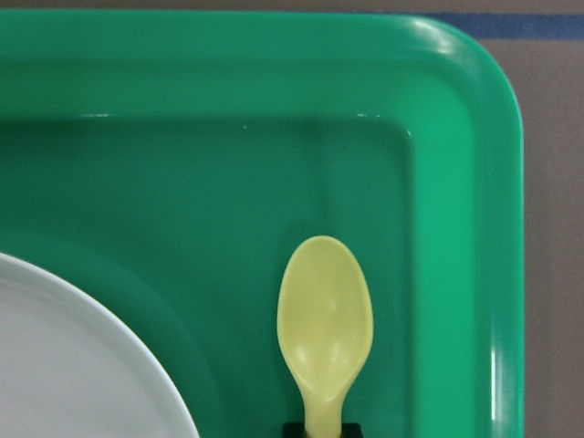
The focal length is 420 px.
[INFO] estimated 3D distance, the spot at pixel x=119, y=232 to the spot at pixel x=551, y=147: 16.7 cm
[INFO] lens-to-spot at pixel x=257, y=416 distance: 15.6 cm
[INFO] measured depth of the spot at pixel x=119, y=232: 15.2 cm
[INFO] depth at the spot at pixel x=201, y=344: 15.5 cm
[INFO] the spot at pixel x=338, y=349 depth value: 14.6 cm
